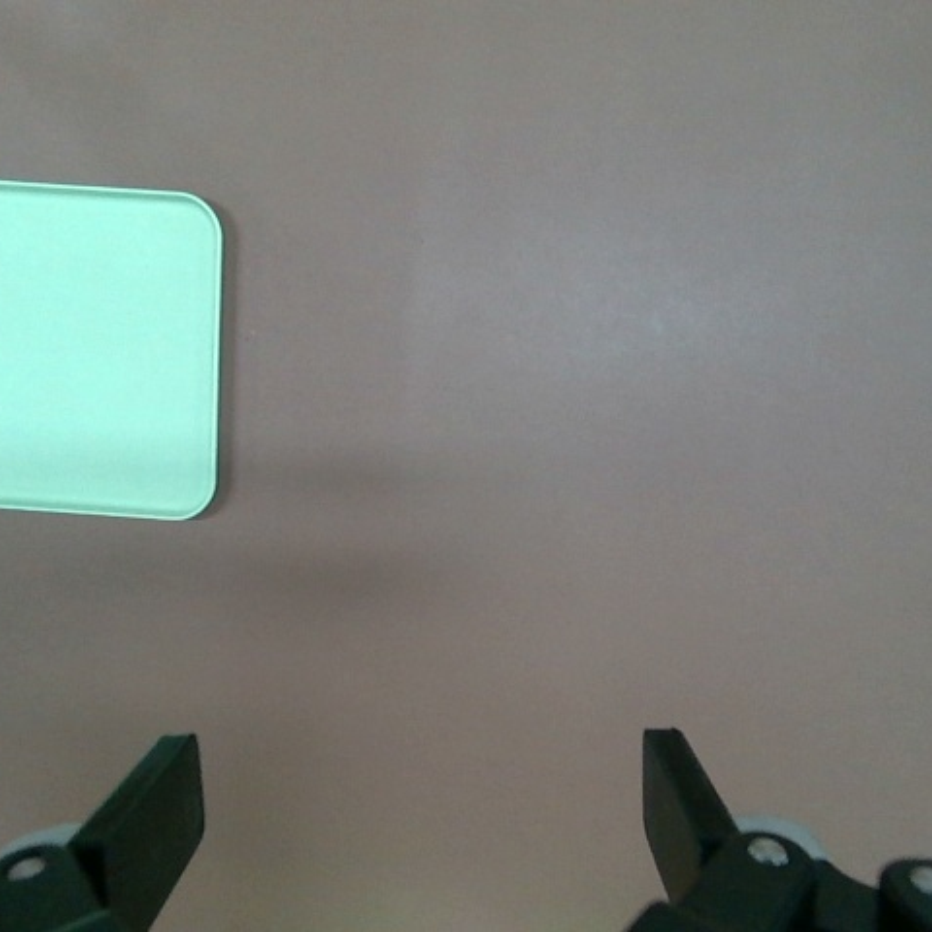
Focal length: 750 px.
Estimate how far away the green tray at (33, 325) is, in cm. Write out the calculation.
Physical size ≈ 26.6 cm
Edge pixels: (19, 507), (40, 185)
Size in pixels = √((40 − 19)² + (507 − 185)²) = 323 px
Distance from the camera = focal length × physical size ÷ size in pixels = 750 × 26.6 ÷ 323 = 61.8 cm
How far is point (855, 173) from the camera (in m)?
0.589
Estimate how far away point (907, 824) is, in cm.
66.1
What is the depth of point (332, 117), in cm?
59.1
